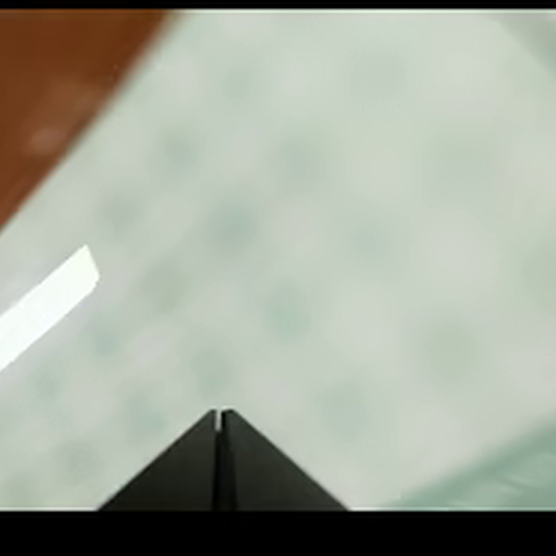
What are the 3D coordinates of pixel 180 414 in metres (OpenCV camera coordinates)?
(-0.074, 0.105, 0.519)

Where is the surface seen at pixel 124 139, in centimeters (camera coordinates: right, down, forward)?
(-13.2, -11.9, 58.1)

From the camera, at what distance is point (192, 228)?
0.534 meters

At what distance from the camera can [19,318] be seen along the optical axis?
2.015 feet

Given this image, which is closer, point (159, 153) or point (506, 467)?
point (506, 467)

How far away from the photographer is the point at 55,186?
2.014 ft

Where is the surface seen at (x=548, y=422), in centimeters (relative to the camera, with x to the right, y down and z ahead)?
(15.0, 8.1, 39.7)

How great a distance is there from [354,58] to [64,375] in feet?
1.142

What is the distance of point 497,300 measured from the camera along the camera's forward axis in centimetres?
42.0

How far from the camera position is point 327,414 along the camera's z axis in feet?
1.504

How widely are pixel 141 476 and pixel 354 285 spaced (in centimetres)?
33.0

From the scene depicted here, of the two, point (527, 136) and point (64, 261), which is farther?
point (64, 261)

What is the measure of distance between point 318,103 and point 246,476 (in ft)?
1.269

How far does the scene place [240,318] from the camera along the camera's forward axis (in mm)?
502

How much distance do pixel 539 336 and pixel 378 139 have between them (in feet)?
0.537

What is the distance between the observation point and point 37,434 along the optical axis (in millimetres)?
588

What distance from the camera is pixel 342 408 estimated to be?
0.454 m

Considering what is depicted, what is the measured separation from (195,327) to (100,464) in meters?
0.146

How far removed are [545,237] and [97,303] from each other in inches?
13.66

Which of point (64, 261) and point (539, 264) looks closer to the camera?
point (539, 264)

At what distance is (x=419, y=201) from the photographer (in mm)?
450
